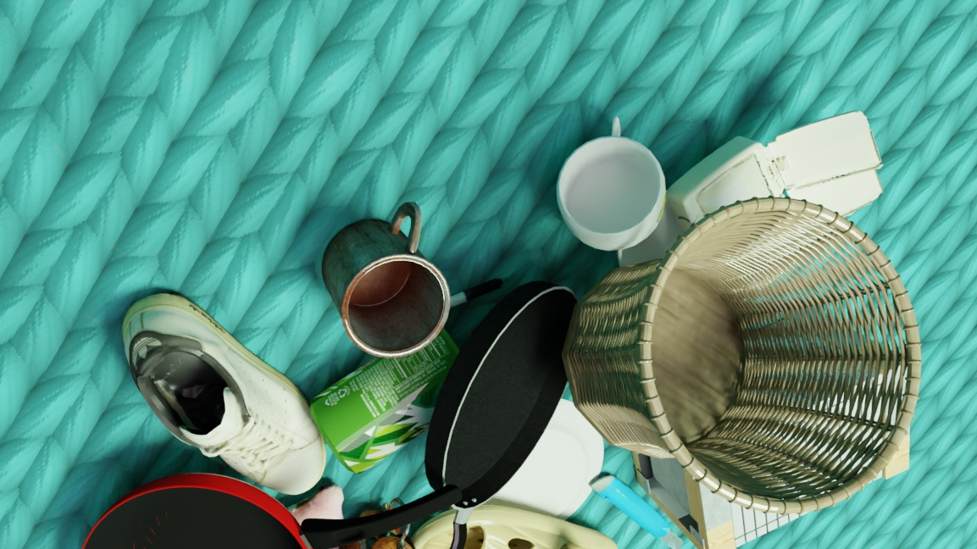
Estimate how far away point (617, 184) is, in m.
0.664
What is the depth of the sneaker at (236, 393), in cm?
67.2
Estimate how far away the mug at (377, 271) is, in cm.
65.9
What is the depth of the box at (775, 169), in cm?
73.0
